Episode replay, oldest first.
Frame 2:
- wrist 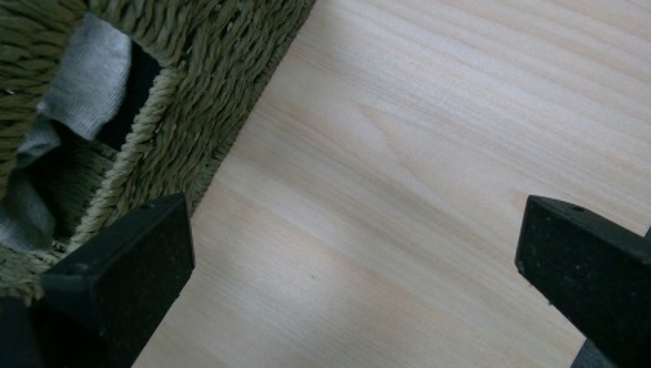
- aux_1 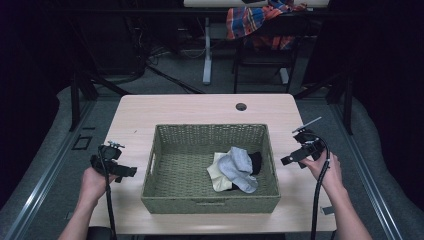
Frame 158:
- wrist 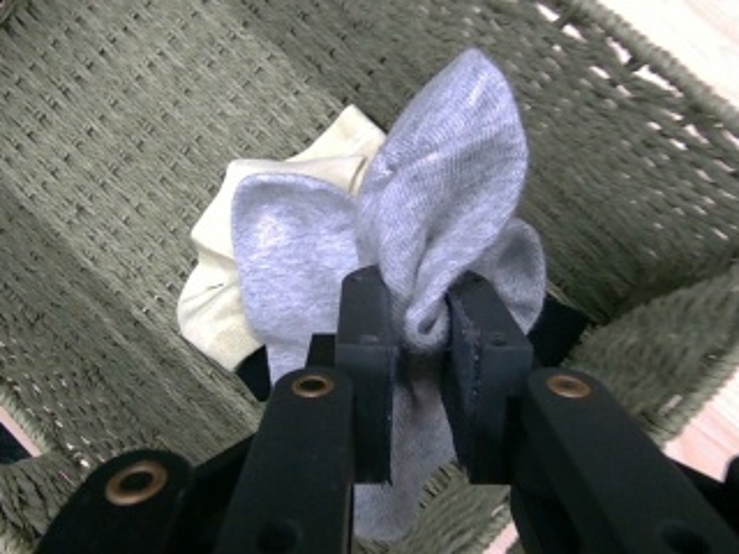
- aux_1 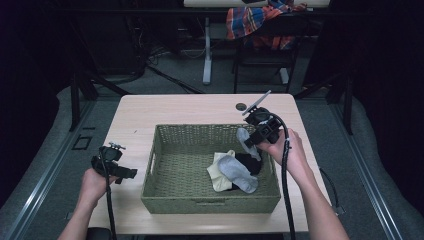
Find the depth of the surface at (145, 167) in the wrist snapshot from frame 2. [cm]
approximately 11.9 cm

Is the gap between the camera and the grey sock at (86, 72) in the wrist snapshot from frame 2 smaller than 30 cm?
yes

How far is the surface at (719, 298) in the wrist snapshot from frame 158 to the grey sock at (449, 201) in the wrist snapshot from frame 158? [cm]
approximately 13.3 cm

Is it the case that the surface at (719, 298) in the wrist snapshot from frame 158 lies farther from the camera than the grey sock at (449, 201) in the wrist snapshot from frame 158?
yes

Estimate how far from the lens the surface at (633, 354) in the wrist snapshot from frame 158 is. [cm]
approximately 20.2 cm

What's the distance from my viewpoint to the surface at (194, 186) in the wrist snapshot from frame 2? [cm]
approximately 16.3 cm

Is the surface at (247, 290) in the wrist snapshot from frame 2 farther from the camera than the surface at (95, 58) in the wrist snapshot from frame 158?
no

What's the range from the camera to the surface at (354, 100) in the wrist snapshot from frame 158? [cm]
approximately 28.3 cm

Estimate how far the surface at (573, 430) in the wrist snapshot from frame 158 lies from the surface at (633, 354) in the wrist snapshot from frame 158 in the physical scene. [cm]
approximately 16.1 cm

